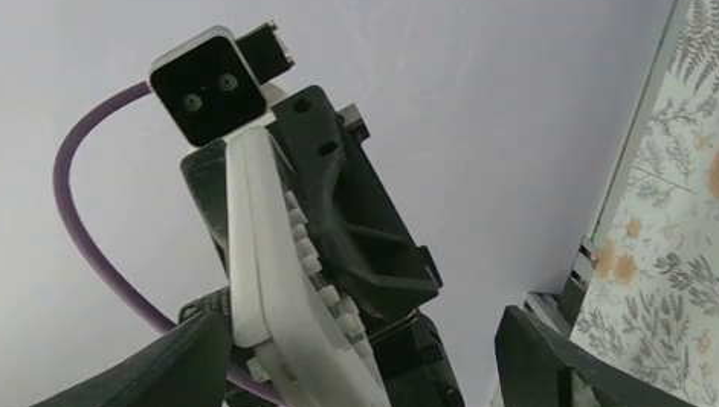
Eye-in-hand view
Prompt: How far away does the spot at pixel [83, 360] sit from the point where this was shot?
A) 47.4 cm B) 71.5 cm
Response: B) 71.5 cm

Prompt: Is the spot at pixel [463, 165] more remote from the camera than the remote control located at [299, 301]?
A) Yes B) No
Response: A) Yes

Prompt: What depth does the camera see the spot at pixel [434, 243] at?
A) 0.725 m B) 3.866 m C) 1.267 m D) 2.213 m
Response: A) 0.725 m

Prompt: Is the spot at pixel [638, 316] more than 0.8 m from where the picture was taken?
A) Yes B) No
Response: B) No

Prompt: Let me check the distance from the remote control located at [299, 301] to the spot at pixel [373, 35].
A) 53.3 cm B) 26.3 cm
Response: A) 53.3 cm

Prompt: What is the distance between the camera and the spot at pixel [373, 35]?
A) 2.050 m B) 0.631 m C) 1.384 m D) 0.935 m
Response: B) 0.631 m

